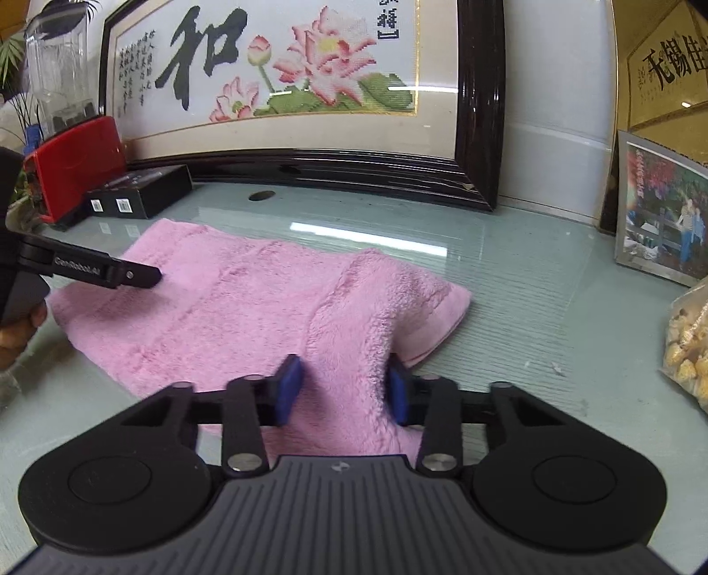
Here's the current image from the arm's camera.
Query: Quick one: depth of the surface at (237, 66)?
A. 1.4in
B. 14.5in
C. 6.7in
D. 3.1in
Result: B.
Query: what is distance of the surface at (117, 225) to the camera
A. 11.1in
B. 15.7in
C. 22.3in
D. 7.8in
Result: B.
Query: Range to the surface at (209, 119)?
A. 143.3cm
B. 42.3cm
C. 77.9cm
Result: B.
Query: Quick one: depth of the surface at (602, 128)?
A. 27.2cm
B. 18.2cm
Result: A.
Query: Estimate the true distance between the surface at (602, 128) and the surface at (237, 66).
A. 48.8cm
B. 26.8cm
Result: A.
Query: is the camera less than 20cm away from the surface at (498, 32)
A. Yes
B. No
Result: B.
